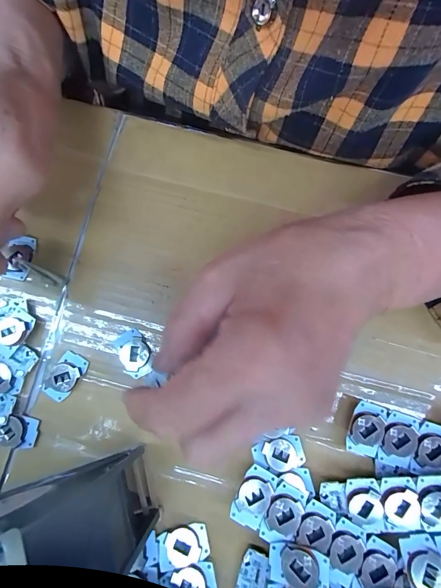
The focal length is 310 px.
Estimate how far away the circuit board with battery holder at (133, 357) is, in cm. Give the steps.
Edges: (123, 332), (145, 375)
True span ≈ 3.1 cm
Span in the image = √((145 - 123)² + (375 - 332)²) = 48 px
Depth = focal length × true span / span in the image = 310 × 3.1 / 48 = 20.0 cm
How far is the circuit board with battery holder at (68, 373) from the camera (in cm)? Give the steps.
Edges: (80, 355), (49, 397)
True span ≈ 3.3 cm
Span in the image = √((80 - 49)² + (397 - 355)²) = 52 px
Depth = focal length × true span / span in the image = 310 × 3.3 / 52 = 19.7 cm
